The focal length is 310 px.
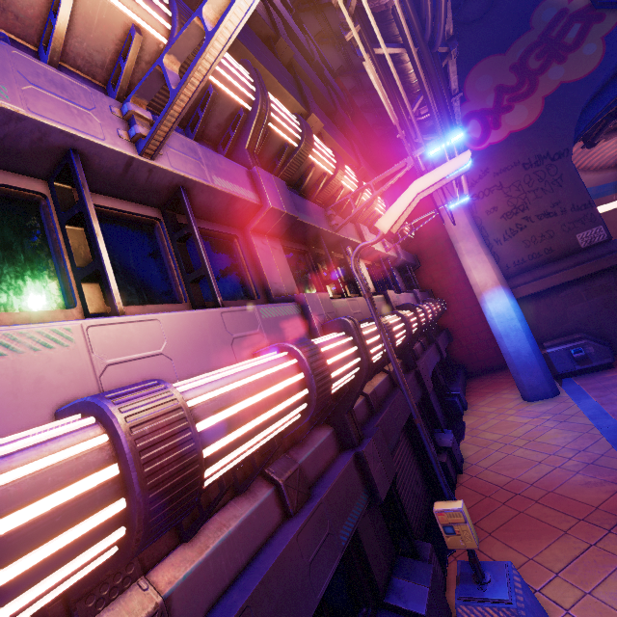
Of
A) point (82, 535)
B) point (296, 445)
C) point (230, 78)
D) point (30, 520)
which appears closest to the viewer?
point (30, 520)

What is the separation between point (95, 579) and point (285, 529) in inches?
73.1

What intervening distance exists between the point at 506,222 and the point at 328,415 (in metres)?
14.7

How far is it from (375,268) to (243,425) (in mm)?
10033

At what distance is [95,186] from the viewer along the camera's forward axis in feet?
10.3

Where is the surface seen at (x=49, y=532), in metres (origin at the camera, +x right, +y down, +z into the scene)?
(-1.05, 0.91, 1.25)

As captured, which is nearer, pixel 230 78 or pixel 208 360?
pixel 208 360

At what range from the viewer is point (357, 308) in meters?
6.86

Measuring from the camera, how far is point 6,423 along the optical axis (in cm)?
165

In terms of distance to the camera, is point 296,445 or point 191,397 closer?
point 191,397

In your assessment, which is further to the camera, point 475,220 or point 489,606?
point 475,220

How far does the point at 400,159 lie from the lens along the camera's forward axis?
18.7 meters

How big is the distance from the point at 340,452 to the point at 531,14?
792 inches

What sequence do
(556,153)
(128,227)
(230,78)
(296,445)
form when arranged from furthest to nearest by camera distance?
(556,153) > (230,78) > (296,445) > (128,227)

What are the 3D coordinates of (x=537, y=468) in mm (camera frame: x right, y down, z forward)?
(5581, 3889, 7520)

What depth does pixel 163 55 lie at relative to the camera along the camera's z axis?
2.90m

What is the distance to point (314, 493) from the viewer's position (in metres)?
3.68

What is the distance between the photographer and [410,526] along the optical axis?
19.3ft

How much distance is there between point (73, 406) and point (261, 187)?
4168 millimetres

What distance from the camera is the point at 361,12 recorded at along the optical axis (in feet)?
22.7

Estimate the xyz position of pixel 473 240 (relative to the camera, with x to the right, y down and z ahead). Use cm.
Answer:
(727, -299, 1356)

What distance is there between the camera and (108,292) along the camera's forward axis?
2562 millimetres

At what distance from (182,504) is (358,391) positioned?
3216 mm
